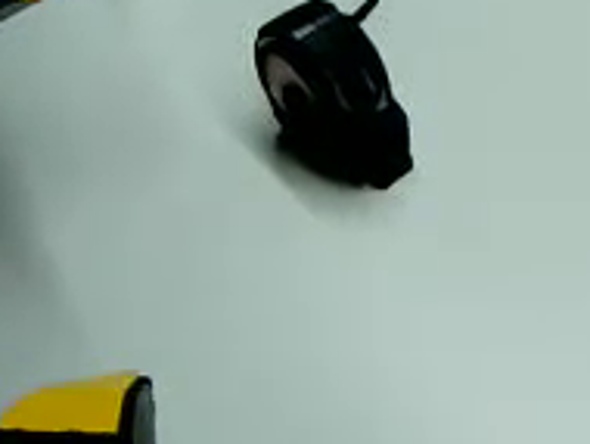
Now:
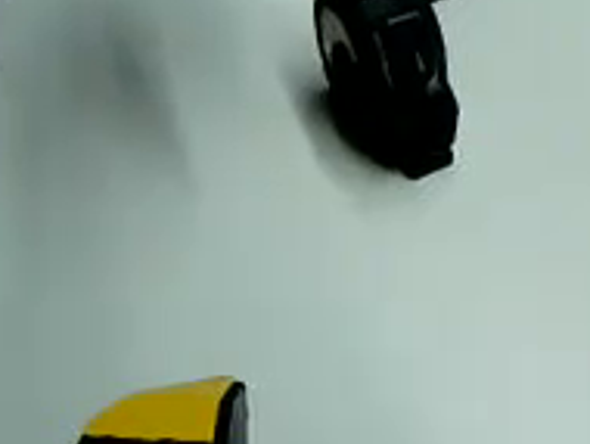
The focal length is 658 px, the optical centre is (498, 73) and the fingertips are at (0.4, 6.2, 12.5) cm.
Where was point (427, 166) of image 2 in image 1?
[392, 176]
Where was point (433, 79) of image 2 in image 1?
[382, 96]
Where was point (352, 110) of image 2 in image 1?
[310, 142]
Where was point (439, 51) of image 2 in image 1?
[381, 70]
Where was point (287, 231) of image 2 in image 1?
[282, 263]
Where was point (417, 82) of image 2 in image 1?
[370, 102]
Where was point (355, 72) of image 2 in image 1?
[310, 107]
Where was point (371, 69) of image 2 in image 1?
[326, 100]
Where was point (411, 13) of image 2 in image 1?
[348, 43]
